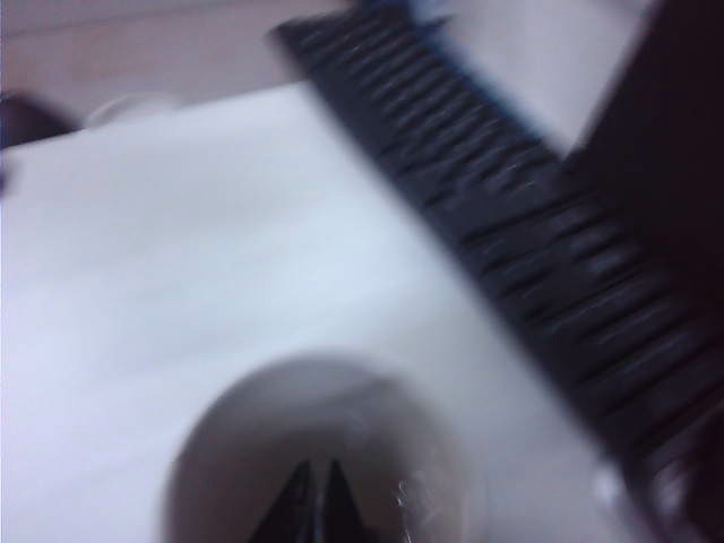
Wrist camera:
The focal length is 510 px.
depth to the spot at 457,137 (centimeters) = 39.1
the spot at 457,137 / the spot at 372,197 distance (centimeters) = 8.1
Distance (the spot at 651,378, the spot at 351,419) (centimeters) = 19.7
